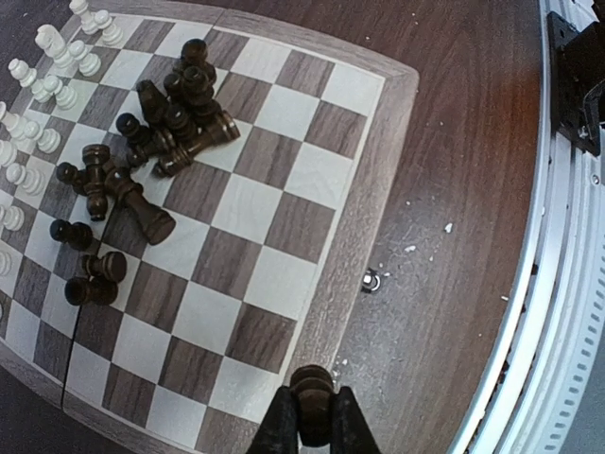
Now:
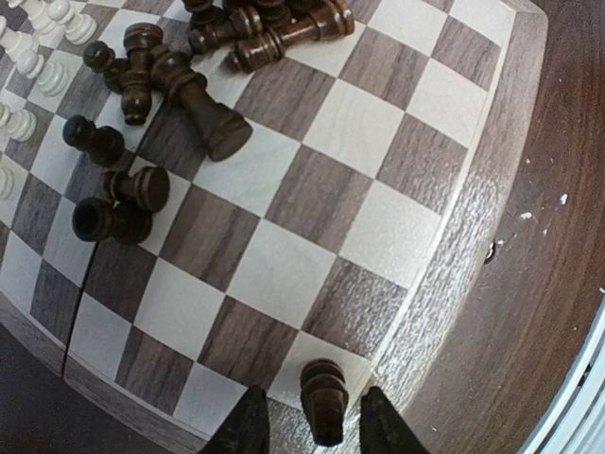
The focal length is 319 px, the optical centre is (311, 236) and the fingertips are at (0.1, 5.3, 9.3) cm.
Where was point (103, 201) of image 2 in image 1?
[83, 278]
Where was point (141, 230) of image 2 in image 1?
[110, 295]
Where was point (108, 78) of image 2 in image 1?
[75, 186]
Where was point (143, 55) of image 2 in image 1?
[97, 169]
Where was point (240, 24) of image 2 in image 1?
[160, 142]
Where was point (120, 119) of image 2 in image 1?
[87, 215]
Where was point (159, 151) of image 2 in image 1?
[117, 238]
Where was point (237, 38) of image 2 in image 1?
[159, 152]
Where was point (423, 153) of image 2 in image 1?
[299, 220]
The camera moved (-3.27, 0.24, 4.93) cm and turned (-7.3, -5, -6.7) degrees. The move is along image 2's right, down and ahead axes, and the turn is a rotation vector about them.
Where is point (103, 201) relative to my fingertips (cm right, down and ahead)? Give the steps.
Match in image 1: (83, 278)
Lens distortion: too large to triangulate
Estimated depth: about 8.4 cm
Right of the camera: about -6.4 cm
Down from the camera: about -1.1 cm
Offset = (right, down, depth) - fingertips = (-6.4, -1.1, 8.4) - (0.1, 5.3, 9.3) = (-6.5, -6.4, -0.9) cm
Between the fingers? no
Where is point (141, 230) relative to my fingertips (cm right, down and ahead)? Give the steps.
Match in image 1: (110, 295)
Lens distortion: too large to triangulate
Estimated depth: about 10.4 cm
Right of the camera: about -6.1 cm
Down from the camera: about -0.2 cm
Offset = (right, down, depth) - fingertips = (-6.1, -0.2, 10.4) - (0.1, 5.3, 9.3) = (-6.2, -5.5, 1.1) cm
Between the fingers? no
